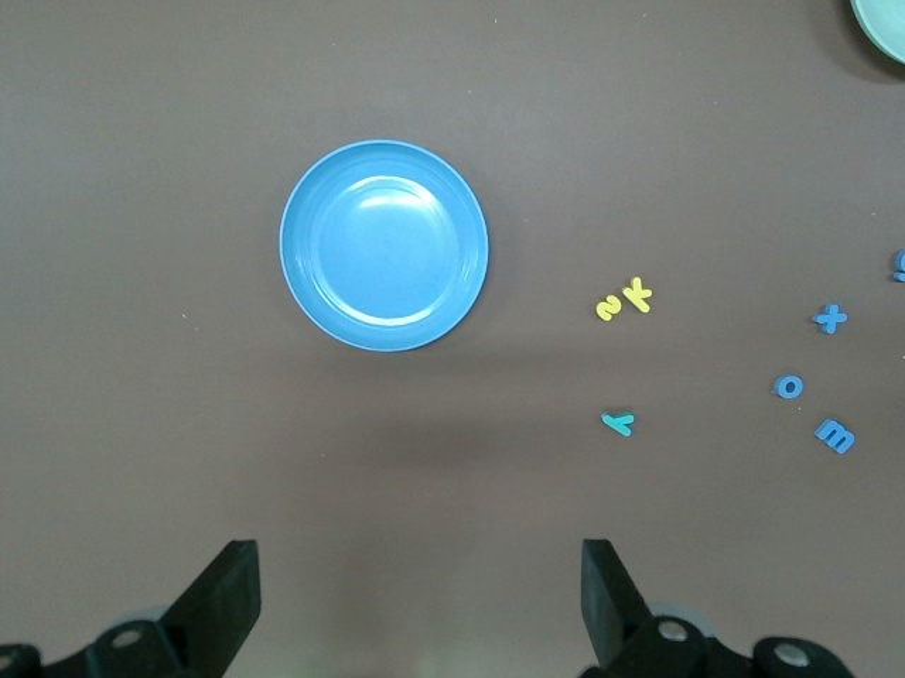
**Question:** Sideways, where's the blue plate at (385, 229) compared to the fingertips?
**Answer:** Left: 0.060 m.

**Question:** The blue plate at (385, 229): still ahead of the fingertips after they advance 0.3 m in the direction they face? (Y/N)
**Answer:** Y.

